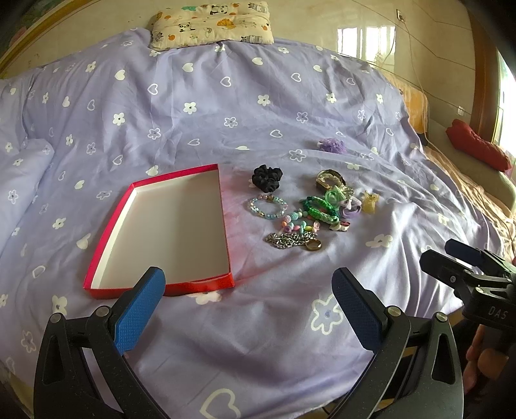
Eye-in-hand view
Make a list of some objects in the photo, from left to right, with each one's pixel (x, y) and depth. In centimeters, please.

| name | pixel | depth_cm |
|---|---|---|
| red box lid | [173, 222] | 32.0 |
| colorful bead bracelet | [252, 206] | 34.2 |
| black scrunchie | [267, 180] | 37.4 |
| colorful bead bracelet | [290, 227] | 29.0 |
| colorful bead bracelet | [294, 216] | 30.8 |
| gold bangle | [326, 180] | 39.6 |
| green hair tie | [331, 217] | 28.5 |
| purple hair tie | [334, 145] | 48.4 |
| green hair tie | [335, 196] | 33.9 |
| purple scrunchie | [344, 213] | 30.3 |
| purple hair tie | [350, 209] | 30.8 |
| yellow hair clip | [369, 200] | 31.4 |

